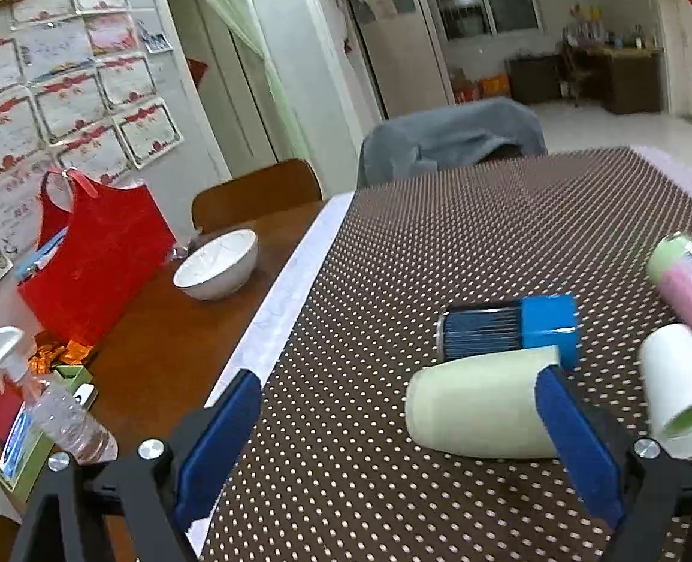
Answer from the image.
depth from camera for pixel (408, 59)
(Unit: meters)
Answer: 3.22 meters.
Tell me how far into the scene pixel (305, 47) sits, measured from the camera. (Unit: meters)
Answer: 1.99 meters.
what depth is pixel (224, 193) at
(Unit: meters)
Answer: 1.04 meters.
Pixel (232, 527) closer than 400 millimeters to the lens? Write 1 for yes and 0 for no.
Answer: 1
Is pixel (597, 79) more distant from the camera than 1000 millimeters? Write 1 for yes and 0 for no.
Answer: 1
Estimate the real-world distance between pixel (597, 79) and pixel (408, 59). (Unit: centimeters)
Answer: 214 centimeters.
